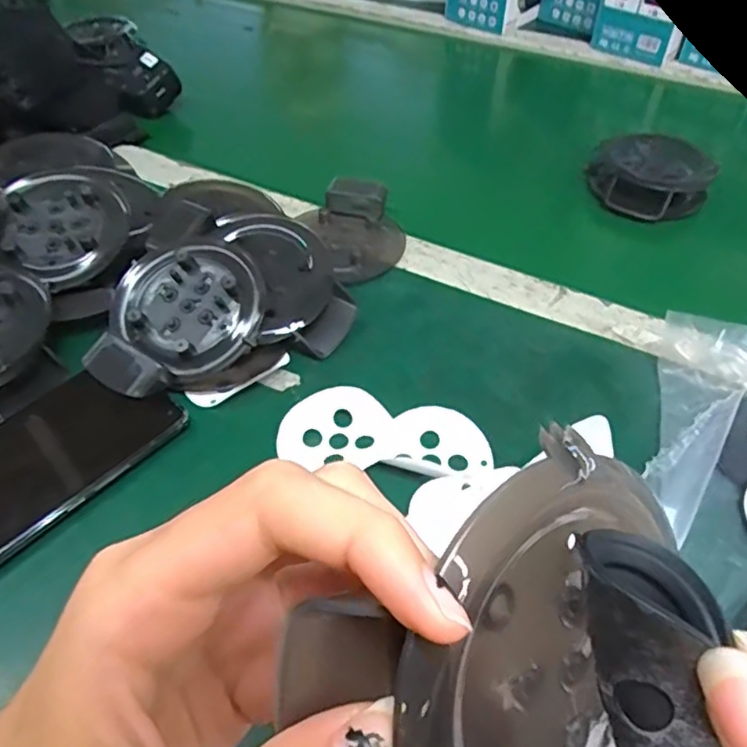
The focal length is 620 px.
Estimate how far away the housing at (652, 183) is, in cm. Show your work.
Opposite edges: (584, 170), (719, 170)
Real span ~ 10.8 cm
Span in the image = 719 - 584 = 135 px
Distance from the camera = focal length * real span / span in the image = 620 * 10.8 / 135 = 49.6 cm
